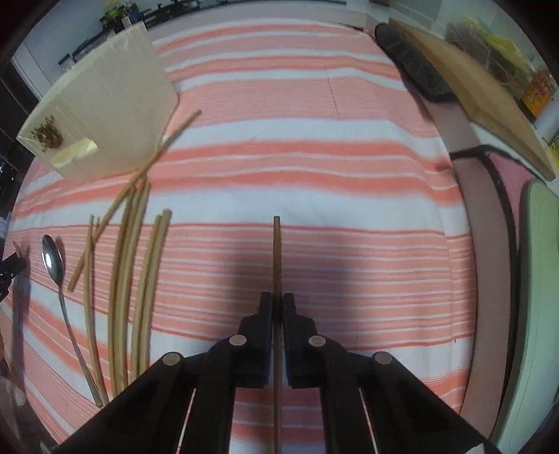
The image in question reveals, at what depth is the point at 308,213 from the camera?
0.144 m

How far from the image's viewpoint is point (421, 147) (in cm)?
15.0

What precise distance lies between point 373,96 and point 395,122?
43 mm

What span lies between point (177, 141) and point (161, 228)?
0.091 meters

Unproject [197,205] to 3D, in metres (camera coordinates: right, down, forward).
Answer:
(-0.059, -0.027, 0.153)

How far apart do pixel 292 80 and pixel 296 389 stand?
0.285 metres

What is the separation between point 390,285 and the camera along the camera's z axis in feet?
0.411

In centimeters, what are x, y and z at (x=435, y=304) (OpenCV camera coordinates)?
(11.1, 4.4, 11.4)

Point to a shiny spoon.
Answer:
[51, 260]

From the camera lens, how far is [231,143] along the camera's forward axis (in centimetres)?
16.6

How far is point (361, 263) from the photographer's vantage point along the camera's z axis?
0.131m

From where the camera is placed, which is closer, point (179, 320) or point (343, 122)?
point (179, 320)

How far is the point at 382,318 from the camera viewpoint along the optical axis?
0.120 metres

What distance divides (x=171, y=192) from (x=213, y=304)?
9.6cm

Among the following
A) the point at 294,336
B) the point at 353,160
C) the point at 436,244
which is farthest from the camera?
the point at 353,160

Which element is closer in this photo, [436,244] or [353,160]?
[436,244]

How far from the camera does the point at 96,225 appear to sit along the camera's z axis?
0.516 ft

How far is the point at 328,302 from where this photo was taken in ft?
0.417

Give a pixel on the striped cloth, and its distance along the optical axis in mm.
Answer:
(314, 122), 166 mm
